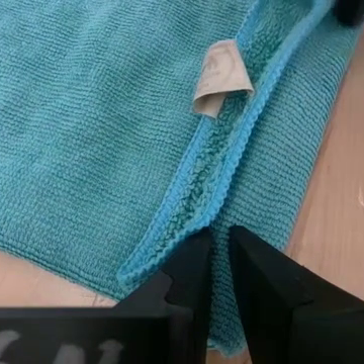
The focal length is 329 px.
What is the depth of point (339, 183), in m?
0.12
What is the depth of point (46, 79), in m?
0.13
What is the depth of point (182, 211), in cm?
10.7
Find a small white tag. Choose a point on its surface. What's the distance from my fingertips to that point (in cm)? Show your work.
Where the fingertips would meet: pixel (217, 242), depth ~ 11.0 cm
Small white tag: pixel (217, 79), depth ~ 12.0 cm
Forward = object depth - fingertip depth = 12.0 - 11.0 = 1.0 cm
Right of the fingertips ~ 0.1 cm
Down from the fingertips ~ -5.8 cm
Straight-line distance = sqrt(forward**2 + right**2 + down**2) = sqrt(1.0**2 + 0.1**2 + (-5.8)**2) = 5.9 cm
